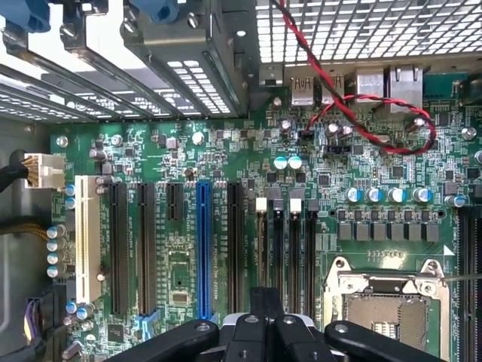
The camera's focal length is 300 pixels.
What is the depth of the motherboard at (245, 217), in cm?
20.2
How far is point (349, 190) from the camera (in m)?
0.185
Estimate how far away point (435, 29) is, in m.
0.123
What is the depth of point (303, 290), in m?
0.193
